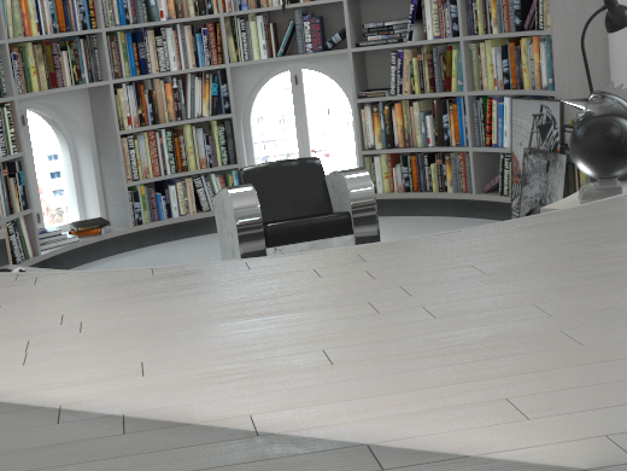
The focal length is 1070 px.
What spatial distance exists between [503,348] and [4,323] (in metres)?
1.64

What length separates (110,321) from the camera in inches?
130

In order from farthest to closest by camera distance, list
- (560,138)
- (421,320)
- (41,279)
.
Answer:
(560,138), (41,279), (421,320)

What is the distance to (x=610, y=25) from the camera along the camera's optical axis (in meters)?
6.21

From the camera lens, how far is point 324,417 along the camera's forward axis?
2334 millimetres

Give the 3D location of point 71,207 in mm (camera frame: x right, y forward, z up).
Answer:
(-4131, 17978, 484)

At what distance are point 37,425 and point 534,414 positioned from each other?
1110 millimetres

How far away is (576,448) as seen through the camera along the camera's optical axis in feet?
6.77

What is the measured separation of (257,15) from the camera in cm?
837

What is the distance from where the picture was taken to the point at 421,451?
6.93 feet

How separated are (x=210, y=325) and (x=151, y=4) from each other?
522cm

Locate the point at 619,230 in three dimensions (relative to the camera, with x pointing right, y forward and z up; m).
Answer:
(1.05, 3.82, 0.02)

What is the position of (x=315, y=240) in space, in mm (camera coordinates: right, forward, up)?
(6, 6059, -31)

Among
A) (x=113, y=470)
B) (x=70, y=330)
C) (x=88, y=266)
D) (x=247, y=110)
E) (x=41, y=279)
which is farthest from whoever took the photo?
(x=247, y=110)

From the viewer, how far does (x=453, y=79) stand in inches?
304

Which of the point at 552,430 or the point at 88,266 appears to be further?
the point at 88,266

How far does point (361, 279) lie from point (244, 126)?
5357mm

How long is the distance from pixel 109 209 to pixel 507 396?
6.14 metres

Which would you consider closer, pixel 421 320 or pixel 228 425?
pixel 228 425

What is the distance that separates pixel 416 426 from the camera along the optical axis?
224cm

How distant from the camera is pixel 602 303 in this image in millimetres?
2971

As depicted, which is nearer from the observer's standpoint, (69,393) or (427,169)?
(69,393)

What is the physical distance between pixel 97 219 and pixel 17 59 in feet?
4.58
